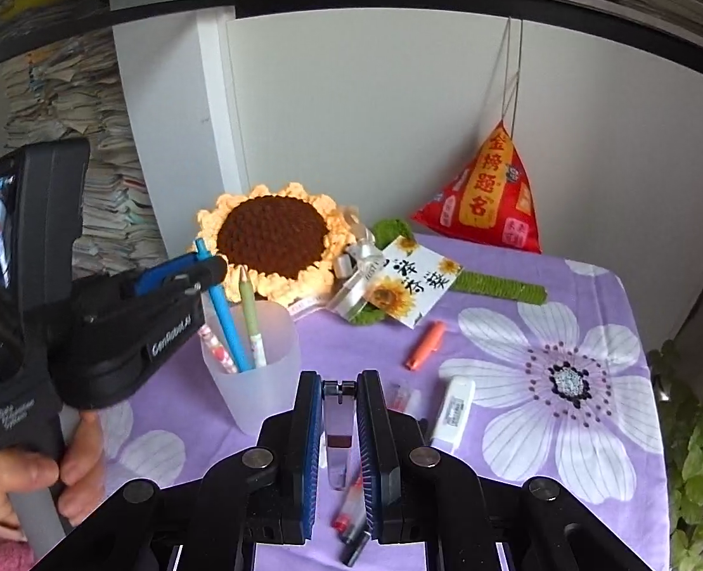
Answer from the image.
Q1. Work out which of the point at (212, 414) and the point at (462, 465) is closer to the camera.
A1. the point at (462, 465)

Q2. Work out which of the point at (457, 153) and the point at (610, 387) is closer to the camera.
A2. the point at (610, 387)

Q3. Work out which of the point at (425, 452) and the point at (558, 99) is closer to the camera.
A3. the point at (425, 452)

Q4. What's the camera depth reading for the point at (69, 509)? Roughly is fine.
A4. approx. 129 millimeters

Q5. How far is the point at (457, 153) located from the point at (69, 509)? Roughly is fine.
A5. approx. 700 millimeters

